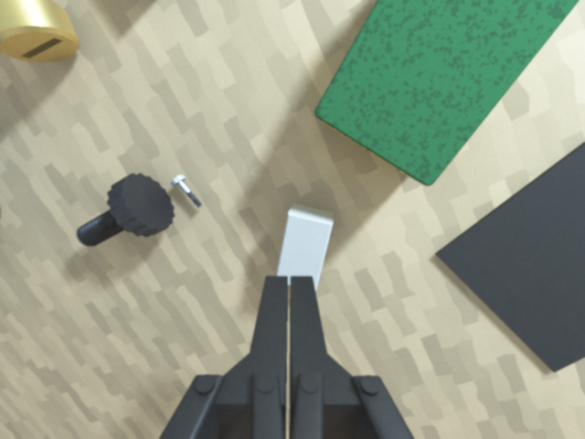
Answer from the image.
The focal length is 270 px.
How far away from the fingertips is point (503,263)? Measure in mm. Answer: roughly 132 mm
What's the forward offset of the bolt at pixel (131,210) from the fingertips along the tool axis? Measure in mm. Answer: roughly 51 mm
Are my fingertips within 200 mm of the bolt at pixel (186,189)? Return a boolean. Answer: true
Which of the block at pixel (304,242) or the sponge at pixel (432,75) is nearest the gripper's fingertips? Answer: the block
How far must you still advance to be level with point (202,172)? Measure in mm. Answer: roughly 86 mm
